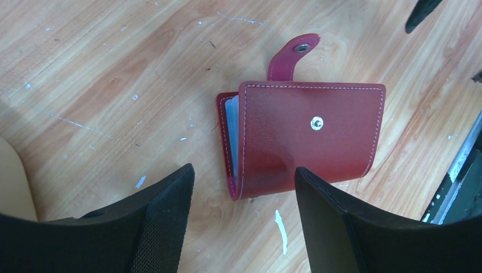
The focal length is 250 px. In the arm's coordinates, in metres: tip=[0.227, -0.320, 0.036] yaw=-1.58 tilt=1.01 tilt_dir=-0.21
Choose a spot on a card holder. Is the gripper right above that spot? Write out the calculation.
Card holder: at (310, 122)
Where the gripper would land: (244, 169)
Gap right in the image ≈ 0.040 m
Gap up in the image ≈ 0.029 m
Image right, in the arm's axes = (cos(yaw), sin(yaw)) = (cos(-1.58), sin(-1.58)) = (-0.009, -1.000)
Image up, in the arm's axes = (-sin(yaw), cos(yaw)) = (1.000, -0.009)
Move = gap right × image right + gap up × image up = 0.040 × (-0.009, -1.000) + 0.029 × (1.000, -0.009) = (0.029, -0.040) m
Target = tip + move = (0.227, -0.320) + (0.029, -0.040) = (0.256, -0.360) m
Distance to move = √(0.029² + (-0.040)²) = 0.049 m
Lined up (within 0.02 m)? 0.049 ≥ 0.02, so no
